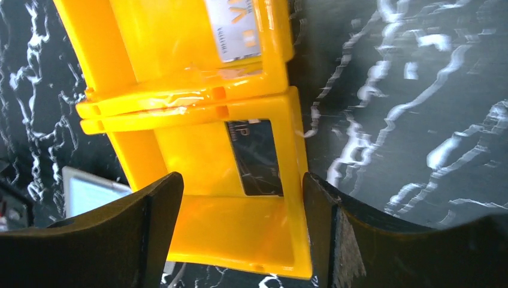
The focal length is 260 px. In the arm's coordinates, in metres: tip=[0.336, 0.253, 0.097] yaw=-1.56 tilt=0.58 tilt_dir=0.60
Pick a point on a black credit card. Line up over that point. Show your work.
Black credit card: at (251, 132)
Spot straight below the gripper: (273, 136)
Offset right in the image: about -0.020 m
Offset up in the image: about 0.001 m
Image right, in the arm's axes = (cos(yaw), sin(yaw)) = (cos(-1.56), sin(-1.56)) = (0.011, -1.000)
Image up, in the arm's axes = (-sin(yaw), cos(yaw)) = (1.000, 0.011)
Move = offset right * image right + offset up * image up = -0.020 * (0.011, -1.000) + 0.001 * (1.000, 0.011) = (0.001, 0.020) m
New position = tip + move = (0.336, 0.253) + (0.001, 0.020) = (0.337, 0.273) m
Distance to move = sqrt(0.001^2 + 0.020^2) = 0.02002 m
Already lined up (within 0.02 m)? 0.02002 >= 0.02, so no
